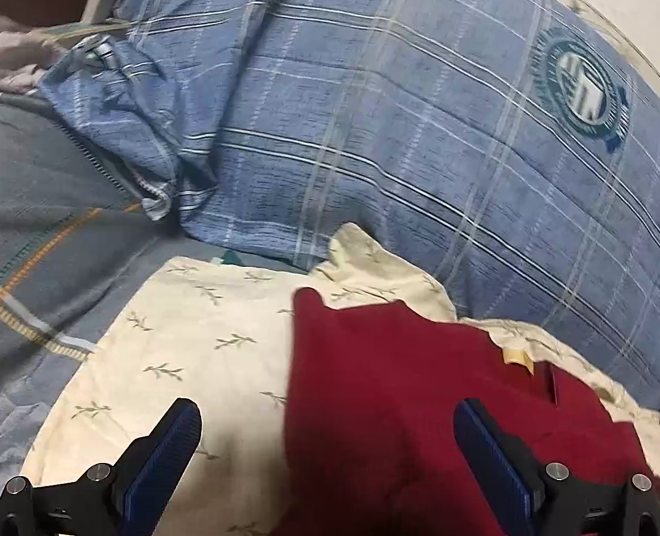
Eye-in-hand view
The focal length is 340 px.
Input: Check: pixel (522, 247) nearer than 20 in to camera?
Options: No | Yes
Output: Yes
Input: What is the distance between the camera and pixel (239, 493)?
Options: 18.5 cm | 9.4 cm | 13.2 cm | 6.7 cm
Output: 13.2 cm
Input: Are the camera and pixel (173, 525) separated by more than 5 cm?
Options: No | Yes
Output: Yes
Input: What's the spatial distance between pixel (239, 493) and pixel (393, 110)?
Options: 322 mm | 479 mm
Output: 322 mm
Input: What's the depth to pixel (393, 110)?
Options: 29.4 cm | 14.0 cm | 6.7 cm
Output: 29.4 cm
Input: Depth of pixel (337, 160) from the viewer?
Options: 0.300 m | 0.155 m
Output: 0.300 m
